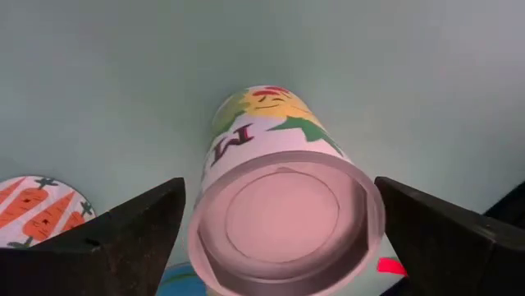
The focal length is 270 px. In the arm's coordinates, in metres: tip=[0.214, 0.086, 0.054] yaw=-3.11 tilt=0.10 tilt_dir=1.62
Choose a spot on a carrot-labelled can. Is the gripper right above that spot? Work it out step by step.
Carrot-labelled can: at (33, 209)
Spot straight below the gripper: (286, 192)
Error right in the picture ~ -0.126 m
Error up in the picture ~ -0.023 m
Picture right, in the arm's axes = (cos(yaw), sin(yaw)) = (cos(-3.11), sin(-3.11)) = (-1.000, -0.032)
Picture up, in the arm's axes = (-sin(yaw), cos(yaw)) = (0.032, -1.000)
Move = error right * picture right + error up * picture up = -0.126 * (-1.000, -0.032) + (-0.023) * (0.032, -1.000) = (0.125, 0.027) m
Goal = tip + move = (0.214, 0.086) + (0.125, 0.027) = (0.339, 0.113) m
Distance to move = sqrt(0.125**2 + 0.027**2) = 0.128 m
Lined up (within 0.02 m)? 0.128 >= 0.02, so no
